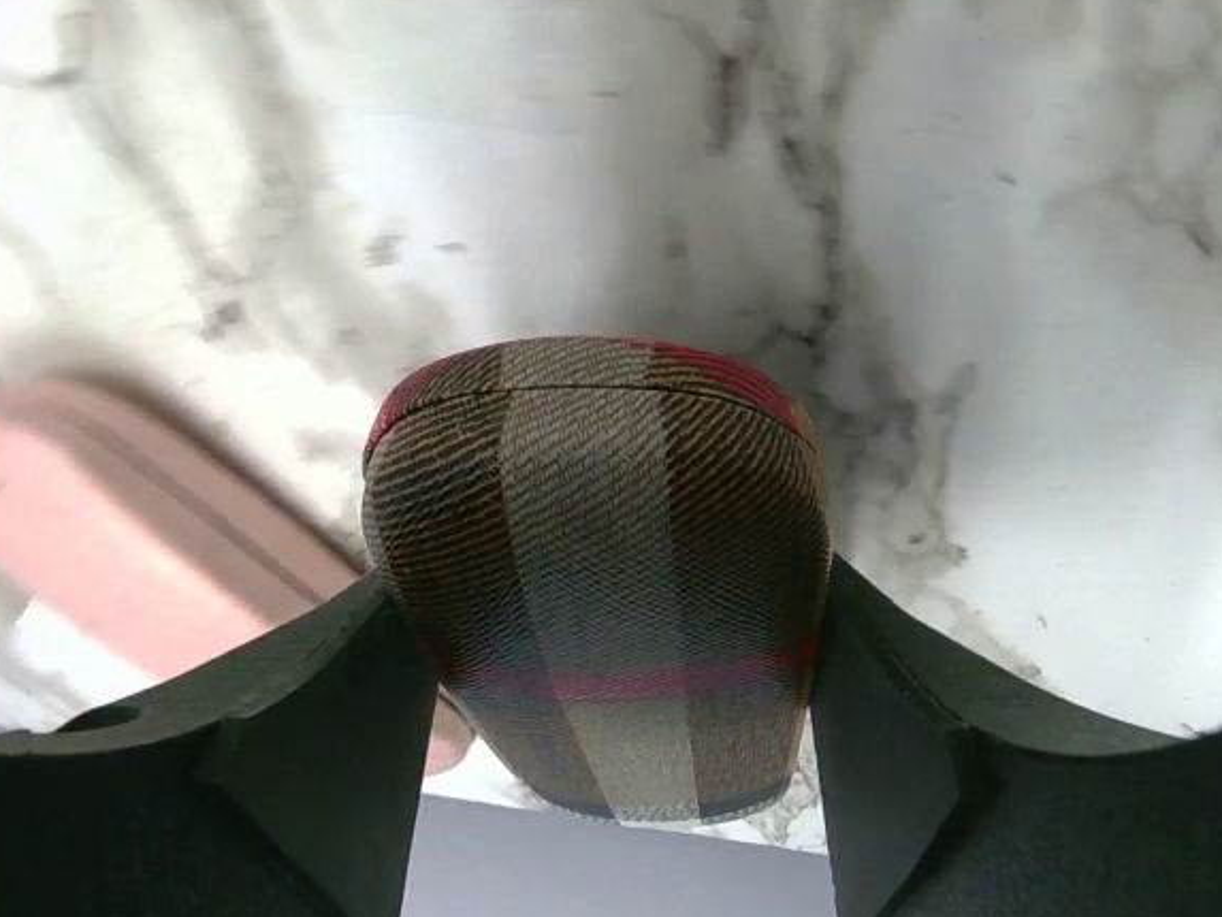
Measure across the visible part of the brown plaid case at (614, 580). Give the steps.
Actual size ~ 5.5 cm
Endpoints: (387, 580), (826, 580)
Apparent size = 826 - 387 = 439 px
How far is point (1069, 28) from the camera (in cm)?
9.9
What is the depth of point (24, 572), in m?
0.20
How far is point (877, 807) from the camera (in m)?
0.09
